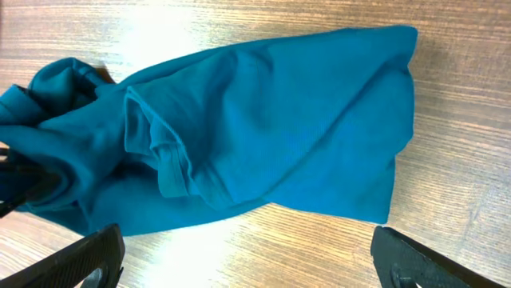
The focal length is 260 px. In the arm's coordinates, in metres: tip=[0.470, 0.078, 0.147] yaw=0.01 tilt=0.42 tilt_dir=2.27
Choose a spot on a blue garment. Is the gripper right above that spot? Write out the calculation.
Blue garment: pixel (251, 124)
Where the gripper would land: (293, 171)
Error right in the image: about -0.034 m
Error up in the image: about 0.037 m
Image right, in the arm's axes = (cos(yaw), sin(yaw)) = (cos(0.01), sin(0.01)) = (1.000, 0.010)
Image up, in the arm's axes = (-sin(yaw), cos(yaw)) = (-0.010, 1.000)
Move = error right * image right + error up * image up = -0.034 * (1.000, 0.010) + 0.037 * (-0.010, 1.000) = (-0.034, 0.037) m
Goal = tip + move = (0.470, 0.078) + (-0.034, 0.037) = (0.436, 0.115) m
Length of the move = sqrt((-0.034)^2 + 0.037^2) = 0.050 m
Lined up (within 0.02 m)? 0.050 >= 0.02, so no
